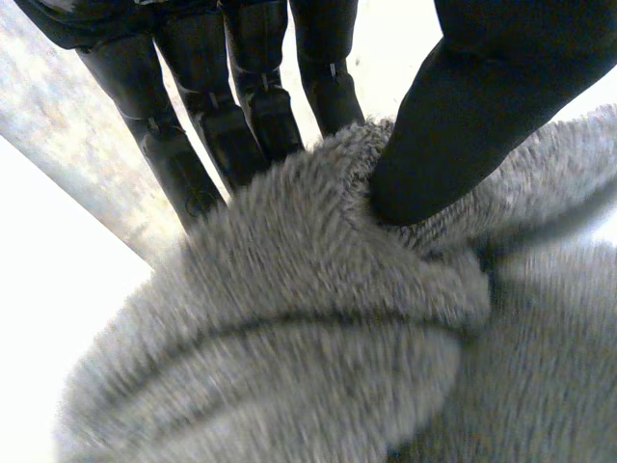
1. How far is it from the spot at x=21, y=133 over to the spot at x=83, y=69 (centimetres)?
I'd say 9.7 centimetres.
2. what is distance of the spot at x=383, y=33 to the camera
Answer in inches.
Close to 18.4 inches.
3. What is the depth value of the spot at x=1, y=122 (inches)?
About 15.9 inches from the camera.
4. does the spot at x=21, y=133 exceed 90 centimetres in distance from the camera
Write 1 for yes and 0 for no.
0
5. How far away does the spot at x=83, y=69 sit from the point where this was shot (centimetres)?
Around 41.1 centimetres.
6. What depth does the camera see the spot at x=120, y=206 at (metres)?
I'd say 0.442 metres.
